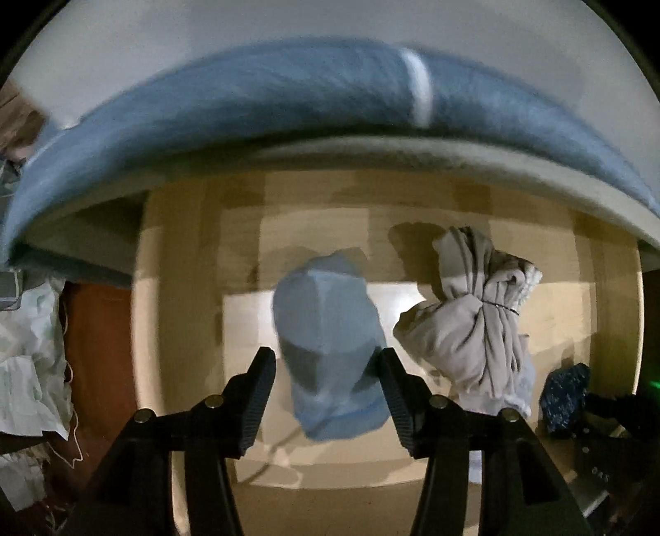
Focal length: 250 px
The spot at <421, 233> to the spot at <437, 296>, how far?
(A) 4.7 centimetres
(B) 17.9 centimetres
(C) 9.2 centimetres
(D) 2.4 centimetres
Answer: A
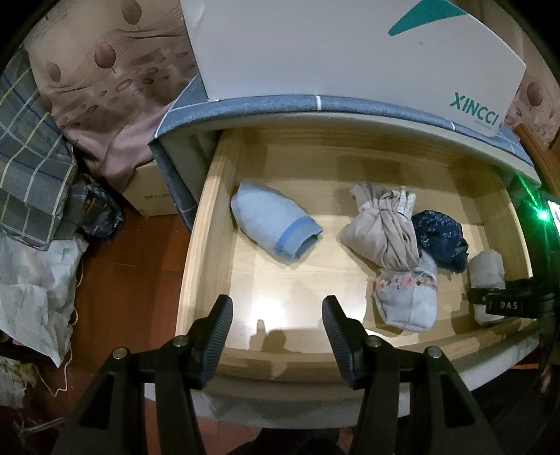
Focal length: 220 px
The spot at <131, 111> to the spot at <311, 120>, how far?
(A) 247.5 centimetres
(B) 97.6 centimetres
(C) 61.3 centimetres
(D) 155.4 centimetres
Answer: C
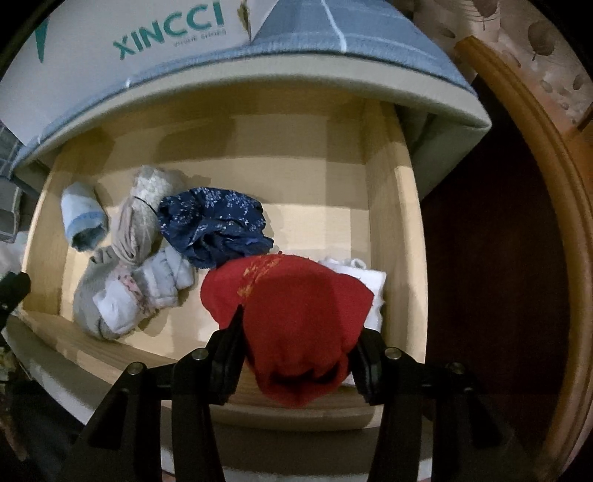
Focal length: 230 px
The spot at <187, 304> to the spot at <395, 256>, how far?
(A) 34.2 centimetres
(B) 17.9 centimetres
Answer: B
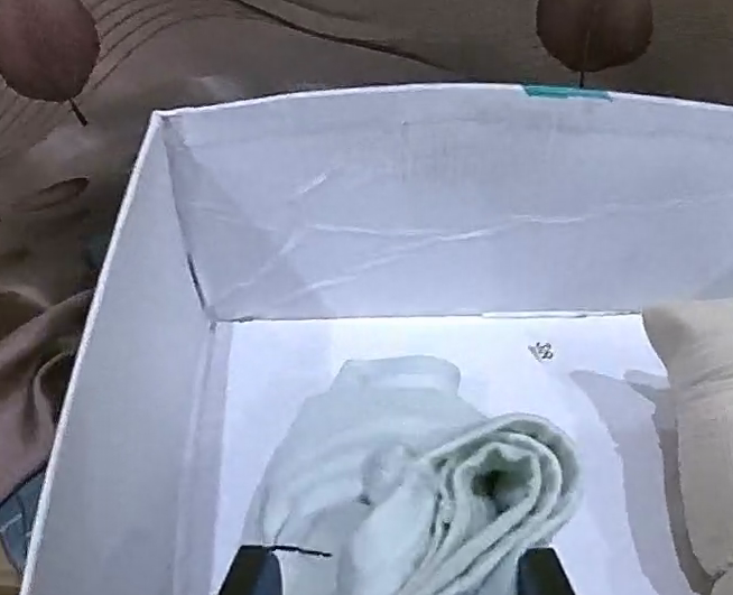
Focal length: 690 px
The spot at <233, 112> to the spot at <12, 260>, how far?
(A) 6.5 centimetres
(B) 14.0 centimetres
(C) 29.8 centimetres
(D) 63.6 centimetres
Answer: C
